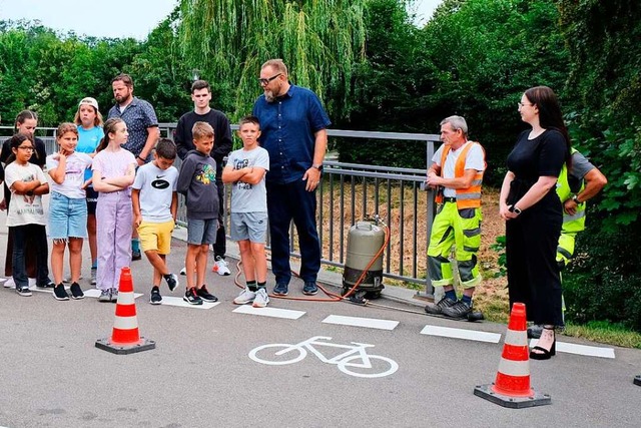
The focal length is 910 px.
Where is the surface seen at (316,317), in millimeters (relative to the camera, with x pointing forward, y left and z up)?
(7820, 30, -888)

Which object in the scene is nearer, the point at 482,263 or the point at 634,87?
the point at 634,87

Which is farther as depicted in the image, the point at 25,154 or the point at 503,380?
the point at 25,154

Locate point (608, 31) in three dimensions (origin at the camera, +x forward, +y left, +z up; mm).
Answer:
(9422, -2986, 1891)

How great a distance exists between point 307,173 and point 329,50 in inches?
652

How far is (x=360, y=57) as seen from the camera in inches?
1013

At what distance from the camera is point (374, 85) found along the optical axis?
25.5 m

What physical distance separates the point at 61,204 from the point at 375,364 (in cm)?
364

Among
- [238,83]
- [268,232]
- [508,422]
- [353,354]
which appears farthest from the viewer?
[238,83]

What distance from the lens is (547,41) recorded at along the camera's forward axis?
15609 mm

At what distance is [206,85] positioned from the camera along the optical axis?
9.25 meters

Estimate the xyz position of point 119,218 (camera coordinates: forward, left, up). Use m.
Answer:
(8.34, 1.84, -0.04)

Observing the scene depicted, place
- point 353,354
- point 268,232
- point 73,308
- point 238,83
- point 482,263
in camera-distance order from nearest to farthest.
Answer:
1. point 353,354
2. point 73,308
3. point 268,232
4. point 482,263
5. point 238,83

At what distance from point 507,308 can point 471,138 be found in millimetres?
13841

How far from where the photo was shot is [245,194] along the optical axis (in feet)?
27.0

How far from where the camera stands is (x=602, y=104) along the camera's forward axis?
29.9ft

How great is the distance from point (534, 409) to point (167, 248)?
3.93m

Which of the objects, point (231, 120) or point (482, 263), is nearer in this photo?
point (482, 263)

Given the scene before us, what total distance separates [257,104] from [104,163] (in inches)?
60.7

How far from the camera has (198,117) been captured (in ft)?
30.6

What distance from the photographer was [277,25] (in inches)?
930

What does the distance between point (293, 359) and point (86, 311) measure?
2303mm

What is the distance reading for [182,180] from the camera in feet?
26.6
